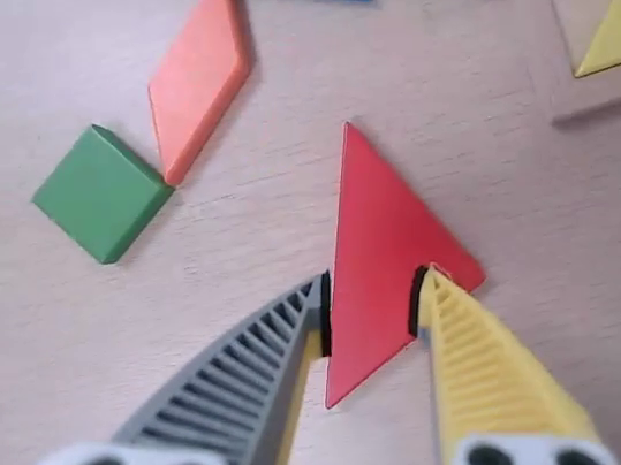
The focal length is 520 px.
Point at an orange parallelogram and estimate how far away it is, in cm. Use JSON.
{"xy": [197, 69], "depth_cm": 17.7}
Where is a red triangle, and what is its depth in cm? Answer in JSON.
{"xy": [381, 242], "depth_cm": 17.2}
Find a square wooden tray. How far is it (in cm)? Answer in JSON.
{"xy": [600, 98], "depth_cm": 16.2}
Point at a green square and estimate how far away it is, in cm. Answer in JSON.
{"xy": [101, 192], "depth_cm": 17.9}
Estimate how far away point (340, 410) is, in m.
0.177
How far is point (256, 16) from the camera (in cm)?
18.3
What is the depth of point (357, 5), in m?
0.178
